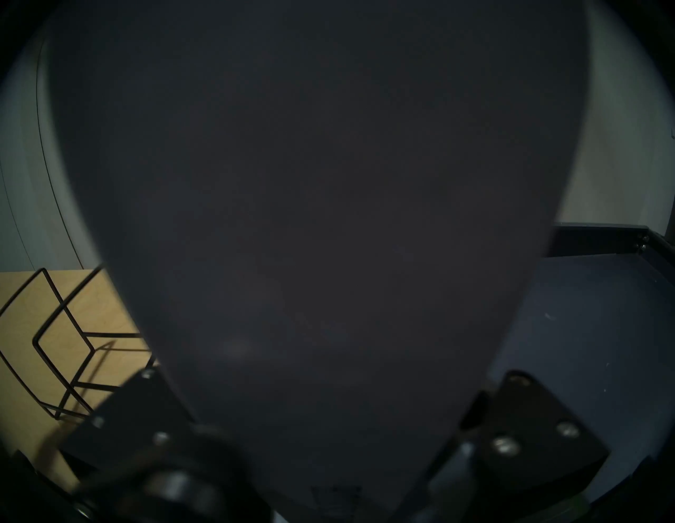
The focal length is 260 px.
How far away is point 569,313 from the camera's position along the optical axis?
0.819 ft

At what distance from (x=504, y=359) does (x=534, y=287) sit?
0.455ft

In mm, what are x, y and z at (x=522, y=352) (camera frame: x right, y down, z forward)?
(175, 85, 216)

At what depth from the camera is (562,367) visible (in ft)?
0.641

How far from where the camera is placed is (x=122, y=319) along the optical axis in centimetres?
35.7

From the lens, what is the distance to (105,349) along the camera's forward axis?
0.996 ft

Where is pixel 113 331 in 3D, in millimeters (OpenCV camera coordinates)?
(-331, 105, 336)

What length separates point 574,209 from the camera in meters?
1.262

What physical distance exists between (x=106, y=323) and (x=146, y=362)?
0.144m

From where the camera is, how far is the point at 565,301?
26.7 cm

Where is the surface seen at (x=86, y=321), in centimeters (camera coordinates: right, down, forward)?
(-40.8, 9.9, 35.2)

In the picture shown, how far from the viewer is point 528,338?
0.229 meters

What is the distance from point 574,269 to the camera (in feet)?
1.038

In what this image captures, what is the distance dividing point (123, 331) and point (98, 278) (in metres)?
0.216

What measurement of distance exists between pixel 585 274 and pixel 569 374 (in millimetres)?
205

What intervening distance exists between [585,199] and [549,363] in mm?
1698

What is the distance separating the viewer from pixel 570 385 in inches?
7.08
